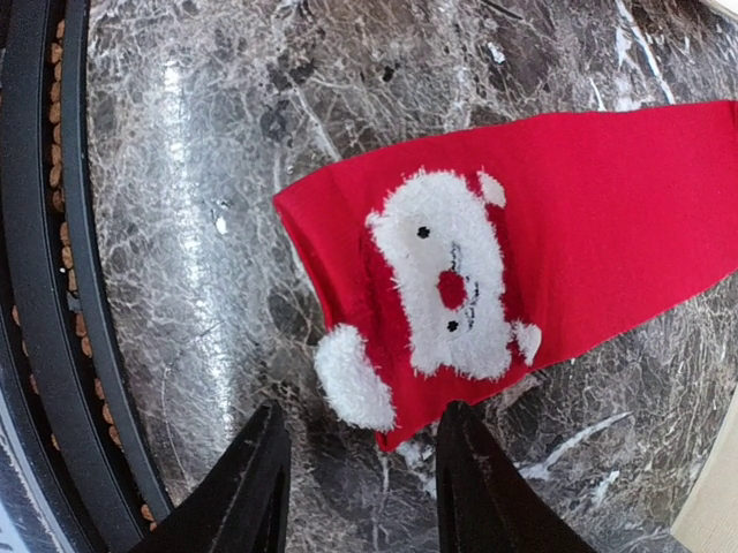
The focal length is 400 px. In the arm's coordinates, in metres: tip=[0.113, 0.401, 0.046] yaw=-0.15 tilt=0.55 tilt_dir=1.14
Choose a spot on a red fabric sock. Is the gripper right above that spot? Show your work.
Red fabric sock: at (459, 252)
Where the gripper would land: (355, 399)
Error right in the picture ≈ 0.032 m
Error up in the picture ≈ 0.034 m
Picture right, in the arm's axes = (cos(yaw), sin(yaw)) = (cos(-0.15), sin(-0.15)) = (0.989, -0.149)
Picture up, in the arm's axes = (-sin(yaw), cos(yaw)) = (0.149, 0.989)
Move = error right × picture right + error up × picture up = 0.032 × (0.989, -0.149) + 0.034 × (0.149, 0.989) = (0.037, 0.029) m
Goal = tip + move = (0.113, 0.401) + (0.037, 0.029) = (0.150, 0.430) m
Length of the move = √(0.037² + 0.029²) = 0.047 m
Lined up (within 0.02 m)? 0.047 ≥ 0.02, so no
